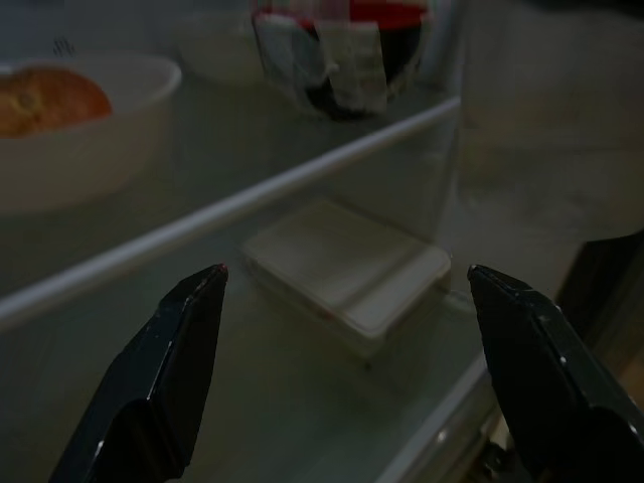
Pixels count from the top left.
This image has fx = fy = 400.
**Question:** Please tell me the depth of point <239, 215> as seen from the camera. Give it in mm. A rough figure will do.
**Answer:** 191

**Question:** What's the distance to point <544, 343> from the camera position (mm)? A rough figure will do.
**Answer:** 73

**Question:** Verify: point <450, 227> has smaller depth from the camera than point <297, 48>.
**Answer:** No.

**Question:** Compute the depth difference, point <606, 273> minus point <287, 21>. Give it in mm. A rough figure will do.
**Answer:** 98

